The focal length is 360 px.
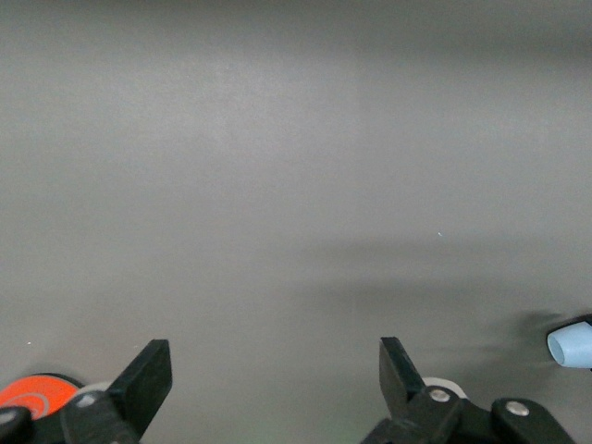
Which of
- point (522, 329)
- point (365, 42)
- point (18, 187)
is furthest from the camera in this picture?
point (522, 329)

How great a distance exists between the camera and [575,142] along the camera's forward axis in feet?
1.805

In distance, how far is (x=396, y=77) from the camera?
0.534 metres

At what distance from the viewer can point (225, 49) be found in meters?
0.528

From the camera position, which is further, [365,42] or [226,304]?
[226,304]

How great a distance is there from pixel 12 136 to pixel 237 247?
15.21 inches

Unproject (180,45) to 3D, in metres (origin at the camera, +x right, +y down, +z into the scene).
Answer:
(-0.175, -0.267, 0.527)

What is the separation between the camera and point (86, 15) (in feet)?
1.708

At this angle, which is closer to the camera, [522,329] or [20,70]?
[20,70]

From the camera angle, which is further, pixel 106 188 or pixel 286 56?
pixel 106 188

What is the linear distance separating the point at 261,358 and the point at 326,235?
0.242 metres

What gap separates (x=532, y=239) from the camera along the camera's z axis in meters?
0.578

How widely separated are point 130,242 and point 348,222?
35.3cm

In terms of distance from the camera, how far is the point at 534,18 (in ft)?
1.703

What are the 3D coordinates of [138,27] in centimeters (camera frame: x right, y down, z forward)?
(-23.6, -29.3, 52.3)

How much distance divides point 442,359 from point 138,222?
560 mm

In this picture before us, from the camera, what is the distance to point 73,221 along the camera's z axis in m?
0.574

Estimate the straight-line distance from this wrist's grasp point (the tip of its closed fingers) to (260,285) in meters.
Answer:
0.433

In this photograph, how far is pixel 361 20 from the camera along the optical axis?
521 mm

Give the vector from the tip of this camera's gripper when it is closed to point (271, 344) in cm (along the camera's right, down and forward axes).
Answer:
(-3.6, 14.0, 44.7)

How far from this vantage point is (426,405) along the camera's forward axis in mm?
101

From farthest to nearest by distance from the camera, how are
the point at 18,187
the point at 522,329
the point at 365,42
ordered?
the point at 522,329 → the point at 18,187 → the point at 365,42

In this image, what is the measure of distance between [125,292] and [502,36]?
712 mm

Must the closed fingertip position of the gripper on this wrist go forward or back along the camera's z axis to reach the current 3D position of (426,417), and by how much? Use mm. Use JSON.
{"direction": "back", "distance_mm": 68}

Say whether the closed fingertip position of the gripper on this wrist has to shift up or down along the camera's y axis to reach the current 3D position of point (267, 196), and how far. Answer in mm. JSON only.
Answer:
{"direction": "up", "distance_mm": 109}

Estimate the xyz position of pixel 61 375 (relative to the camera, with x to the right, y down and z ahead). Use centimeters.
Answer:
(-41.7, 26.2, 62.3)

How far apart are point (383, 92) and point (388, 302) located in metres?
0.336
